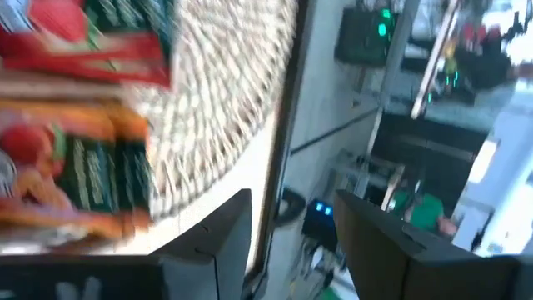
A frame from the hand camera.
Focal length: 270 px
**The gripper needs to line up with the red strawberry sachet @ column 62, row 34; what side-to-side move does that take? Use cm. Just the number. Count right as positive.**
-10

**In the end effector's frame, what's the up/down move from the current aim to the red strawberry sachet @ column 62, row 34? Use cm. Just the number. Count down as positive.**
-6

**How far does the hand need to go straight ahead to be even with the red strawberry sachet @ column 62, row 34? Use cm. Just the number.**
3

